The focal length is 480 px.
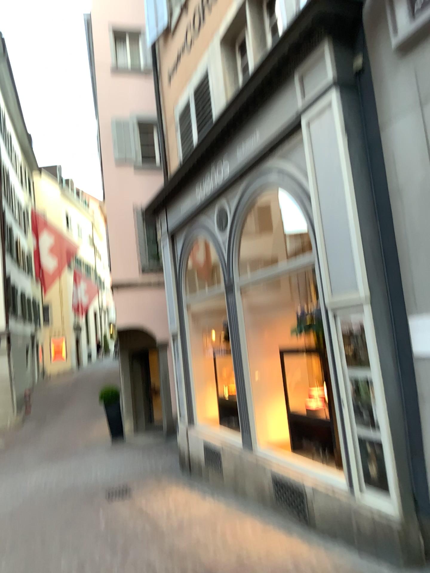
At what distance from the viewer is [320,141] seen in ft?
13.1

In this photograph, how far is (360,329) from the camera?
372 cm

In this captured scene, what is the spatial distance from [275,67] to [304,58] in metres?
0.31

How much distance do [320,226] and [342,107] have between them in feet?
3.17

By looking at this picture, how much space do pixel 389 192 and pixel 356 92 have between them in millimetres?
884

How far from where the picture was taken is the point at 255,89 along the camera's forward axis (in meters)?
4.62

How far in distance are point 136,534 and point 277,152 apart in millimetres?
4008

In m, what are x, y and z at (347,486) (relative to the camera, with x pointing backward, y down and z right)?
(-4.02, 1.73, 1.12)

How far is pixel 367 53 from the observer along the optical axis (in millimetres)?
3742

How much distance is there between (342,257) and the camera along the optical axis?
382cm

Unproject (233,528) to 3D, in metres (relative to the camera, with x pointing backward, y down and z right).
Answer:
(-4.59, 2.40, 0.18)

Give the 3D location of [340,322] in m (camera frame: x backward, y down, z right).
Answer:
(-3.87, 0.34, 1.03)

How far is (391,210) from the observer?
3609 mm

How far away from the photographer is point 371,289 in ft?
11.8

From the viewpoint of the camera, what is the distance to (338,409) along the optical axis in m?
3.91

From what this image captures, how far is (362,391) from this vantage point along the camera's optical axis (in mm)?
3752

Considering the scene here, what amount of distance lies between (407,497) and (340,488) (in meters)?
0.80

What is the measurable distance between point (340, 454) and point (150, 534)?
81.8 inches
